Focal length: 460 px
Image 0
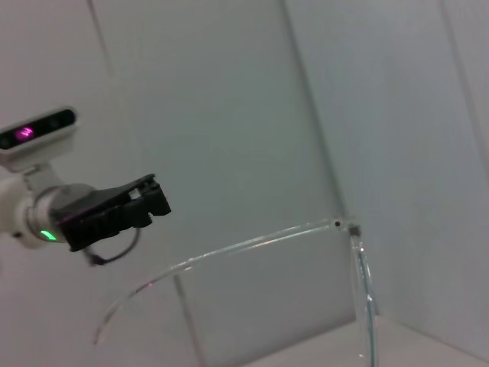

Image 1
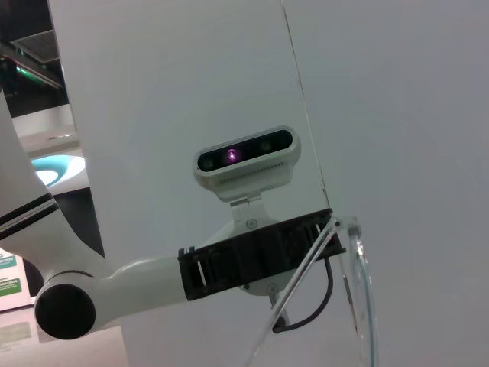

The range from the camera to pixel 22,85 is 342.2 cm.
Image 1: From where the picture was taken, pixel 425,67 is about 75.5 cm away.
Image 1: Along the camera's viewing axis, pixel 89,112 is 81.3 cm out.
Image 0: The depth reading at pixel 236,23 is 90.2 cm.
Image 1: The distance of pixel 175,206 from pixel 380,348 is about 41.0 cm.
